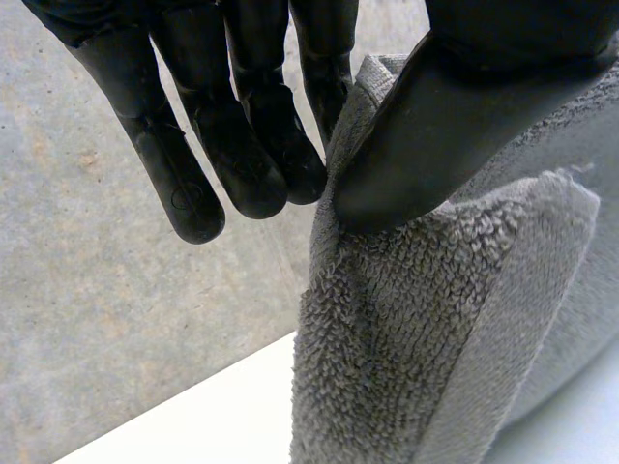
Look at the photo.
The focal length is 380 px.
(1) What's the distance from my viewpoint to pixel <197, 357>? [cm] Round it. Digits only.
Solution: 65
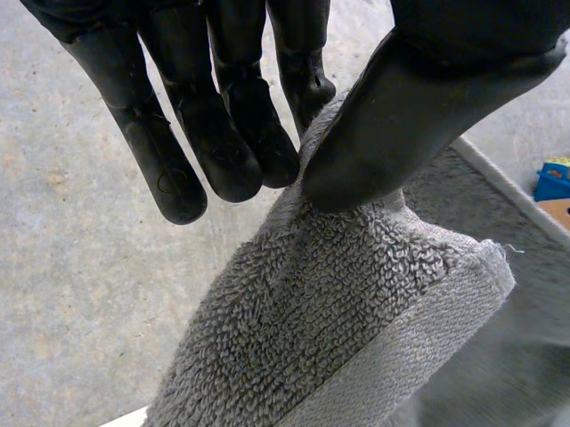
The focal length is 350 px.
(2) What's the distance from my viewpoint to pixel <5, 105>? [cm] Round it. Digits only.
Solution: 53
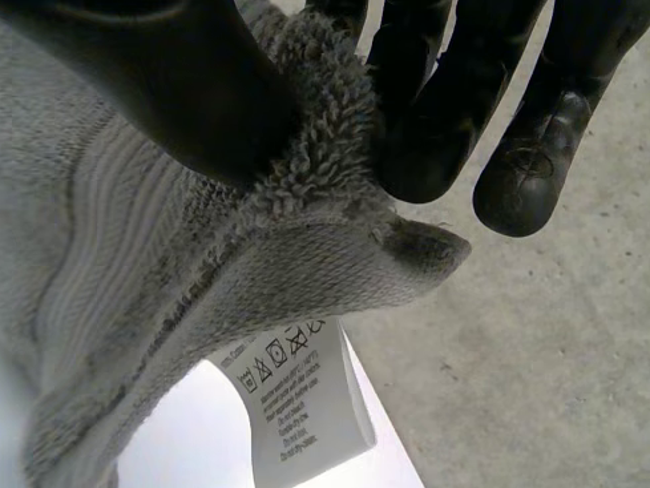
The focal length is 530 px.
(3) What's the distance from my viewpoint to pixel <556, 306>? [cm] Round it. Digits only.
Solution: 62
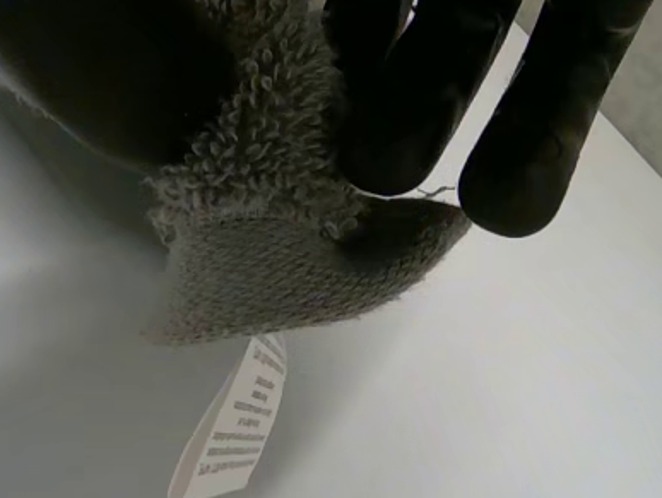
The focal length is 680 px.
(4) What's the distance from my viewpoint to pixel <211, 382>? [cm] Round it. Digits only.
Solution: 20
